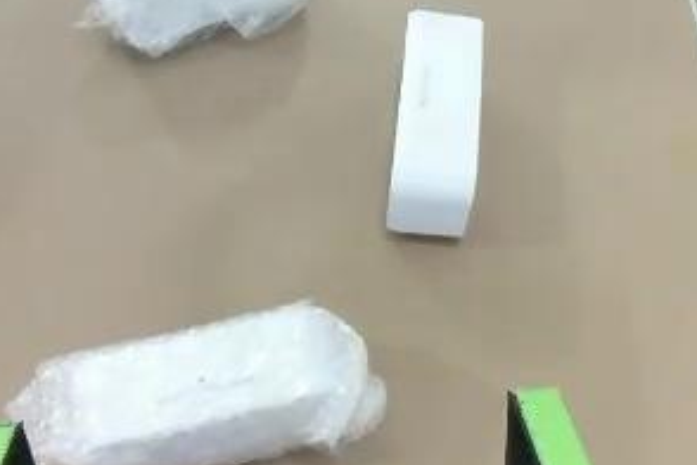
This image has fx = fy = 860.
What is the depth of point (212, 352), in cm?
41.4
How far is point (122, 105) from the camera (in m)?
0.596
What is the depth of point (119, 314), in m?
0.513
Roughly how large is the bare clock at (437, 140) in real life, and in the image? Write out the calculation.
True size: about 14.0 cm
Edge pixels: (427, 236), (451, 14)
Apparent size = sqrt((451 - 427)^2 + (236 - 14)^2) = 223 px
